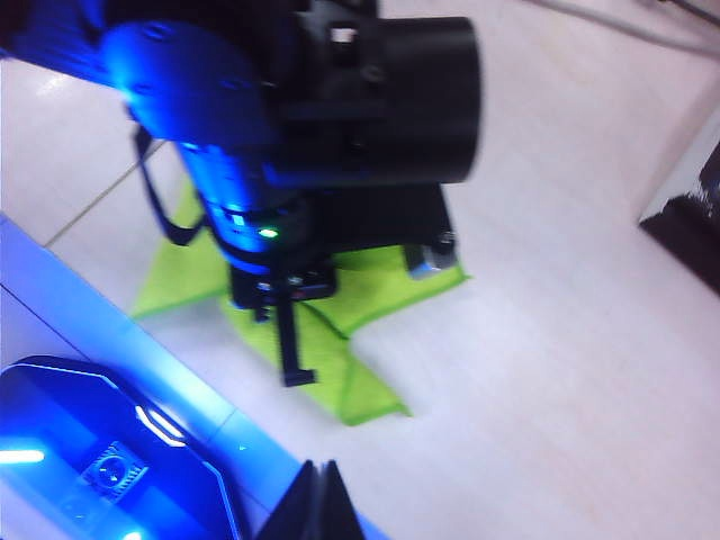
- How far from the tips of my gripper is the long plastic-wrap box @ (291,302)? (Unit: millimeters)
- not visible
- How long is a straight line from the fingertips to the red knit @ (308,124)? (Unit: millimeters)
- can't see any red knit
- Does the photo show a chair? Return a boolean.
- false
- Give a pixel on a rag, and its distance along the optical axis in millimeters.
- (366,388), 358 millimetres
